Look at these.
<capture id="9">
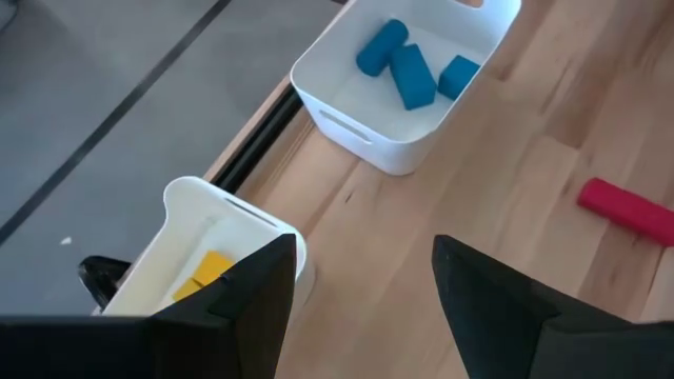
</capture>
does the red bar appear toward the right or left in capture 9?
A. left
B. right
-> B
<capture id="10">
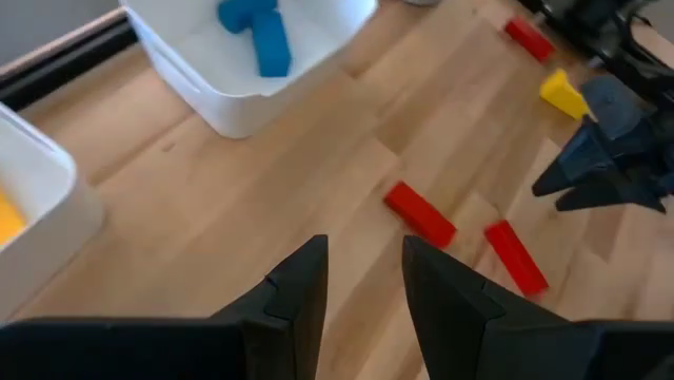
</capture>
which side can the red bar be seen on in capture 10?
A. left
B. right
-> B
